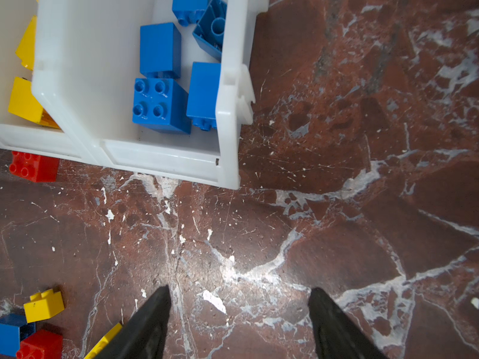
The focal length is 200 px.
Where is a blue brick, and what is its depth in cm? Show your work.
Position in the image: (159, 36)
Endpoints: (139, 50), (180, 50)
Size in the image = 180 - 139 = 41 px
Actual size ≈ 3.5 cm
Depth = focal length × actual size / size in the image = 200 × 3.5 / 41 = 17.1 cm
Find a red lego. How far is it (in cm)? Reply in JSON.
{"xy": [35, 167], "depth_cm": 20.4}
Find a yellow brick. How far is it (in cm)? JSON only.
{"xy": [45, 305], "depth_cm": 20.9}
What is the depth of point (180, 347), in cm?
19.6
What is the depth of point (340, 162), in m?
0.17
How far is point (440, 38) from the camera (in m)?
0.15
